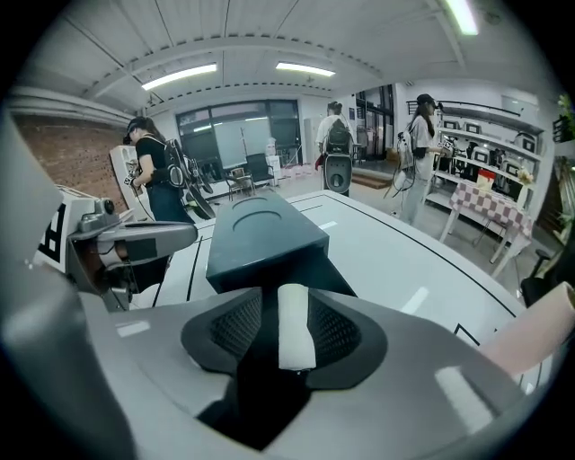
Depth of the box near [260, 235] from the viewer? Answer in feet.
0.6
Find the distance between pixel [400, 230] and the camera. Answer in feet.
0.8
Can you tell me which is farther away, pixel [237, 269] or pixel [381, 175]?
pixel [381, 175]
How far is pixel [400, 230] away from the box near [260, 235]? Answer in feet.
1.0
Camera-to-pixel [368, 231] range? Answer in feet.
0.9
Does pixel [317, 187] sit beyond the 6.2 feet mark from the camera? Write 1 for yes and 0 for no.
1
